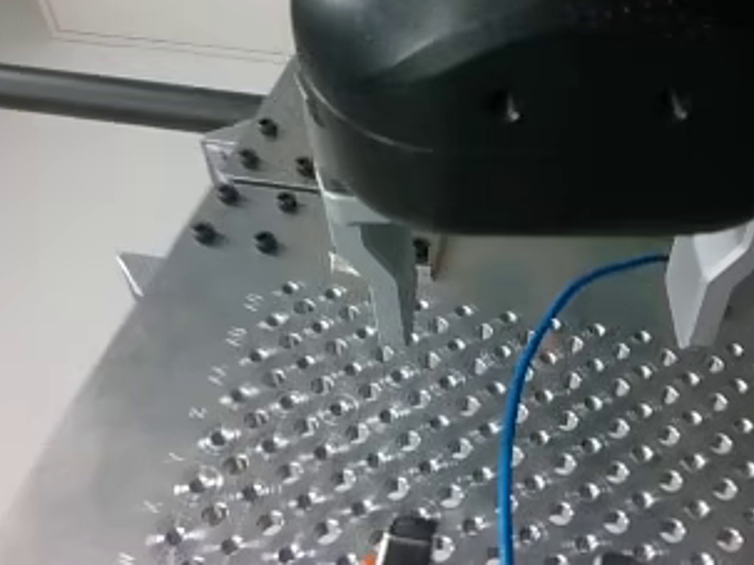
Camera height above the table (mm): 252
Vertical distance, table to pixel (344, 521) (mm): 0
